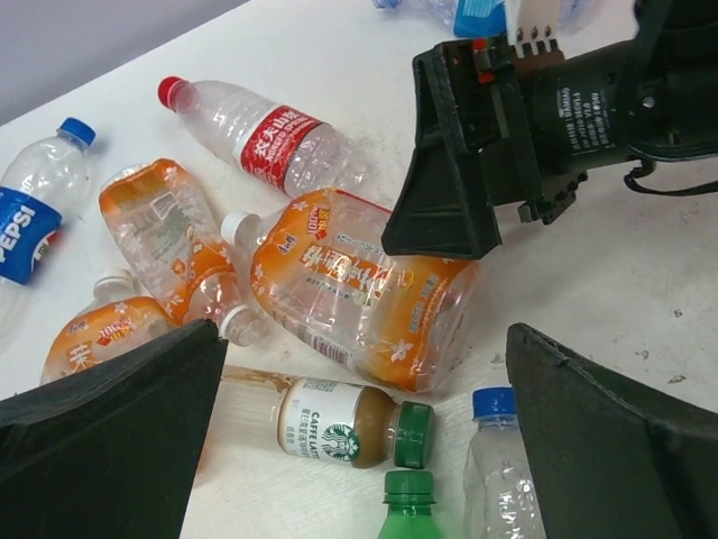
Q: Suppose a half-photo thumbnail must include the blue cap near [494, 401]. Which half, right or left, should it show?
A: right
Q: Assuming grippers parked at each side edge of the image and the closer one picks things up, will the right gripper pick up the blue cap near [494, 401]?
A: yes
